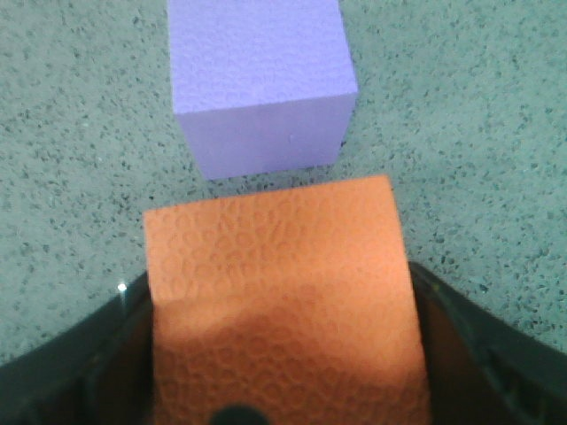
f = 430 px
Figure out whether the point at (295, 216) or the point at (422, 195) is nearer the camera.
The point at (295, 216)
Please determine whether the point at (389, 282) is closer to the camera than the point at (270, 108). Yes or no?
Yes
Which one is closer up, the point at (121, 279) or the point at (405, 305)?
The point at (405, 305)
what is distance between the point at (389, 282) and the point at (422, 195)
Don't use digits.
Ten centimetres
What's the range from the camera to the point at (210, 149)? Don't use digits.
Sixteen centimetres
